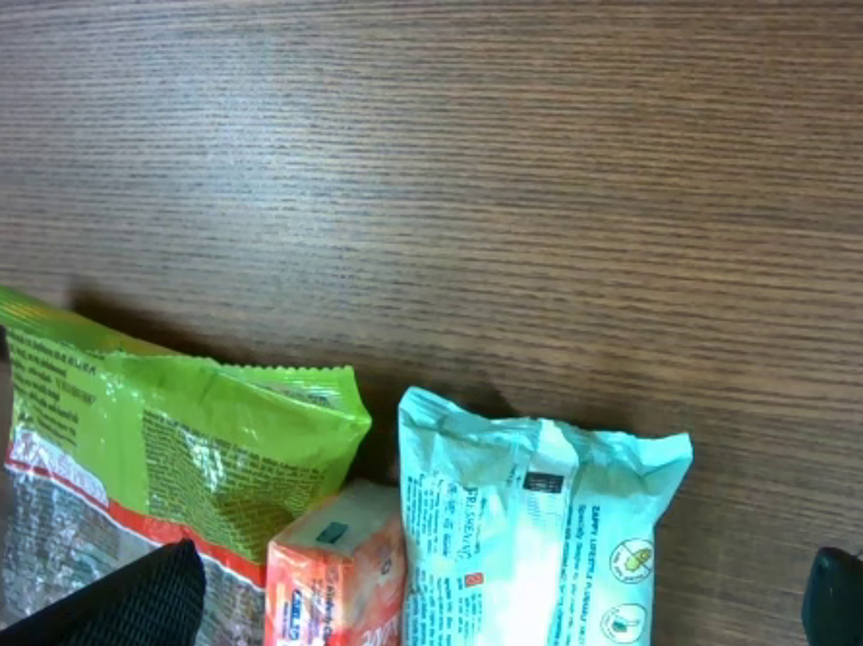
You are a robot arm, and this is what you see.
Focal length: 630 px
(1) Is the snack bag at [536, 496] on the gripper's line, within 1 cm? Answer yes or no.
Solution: no
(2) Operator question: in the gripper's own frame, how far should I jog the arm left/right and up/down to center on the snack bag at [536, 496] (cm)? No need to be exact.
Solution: Right by 1 cm; down by 3 cm.
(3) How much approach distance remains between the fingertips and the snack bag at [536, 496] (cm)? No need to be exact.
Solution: Roughly 6 cm.
